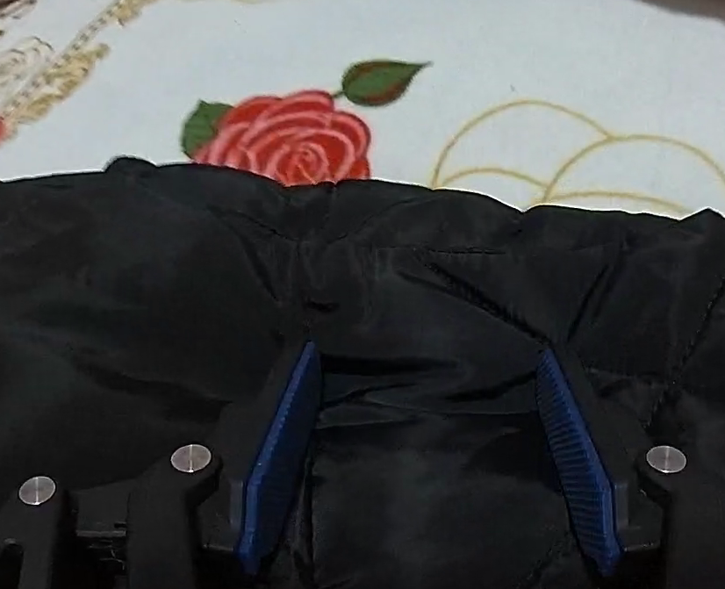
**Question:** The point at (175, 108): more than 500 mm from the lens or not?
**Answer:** no

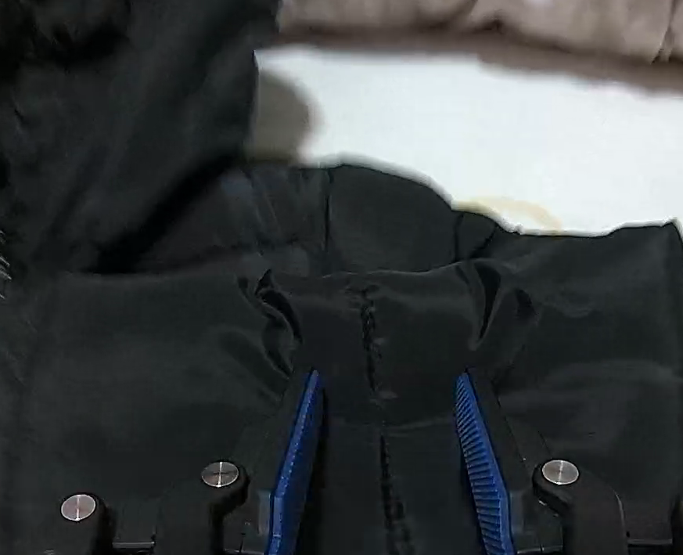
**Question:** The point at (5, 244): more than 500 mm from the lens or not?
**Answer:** no

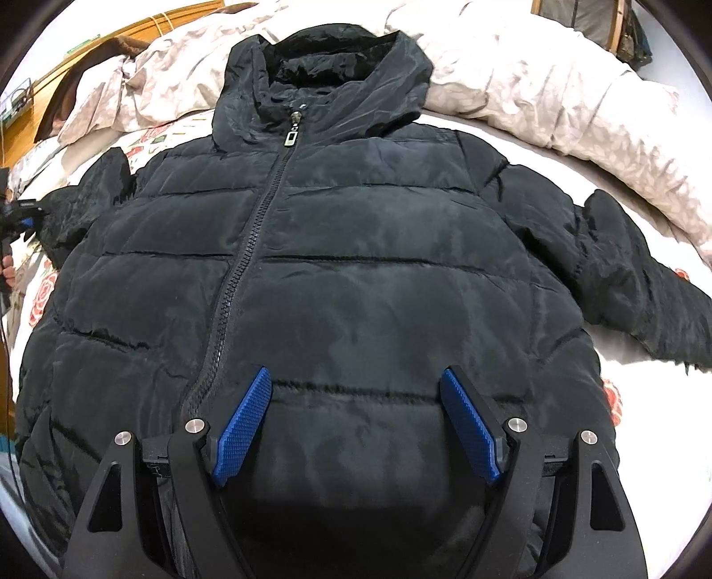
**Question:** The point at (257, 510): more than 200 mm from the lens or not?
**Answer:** no

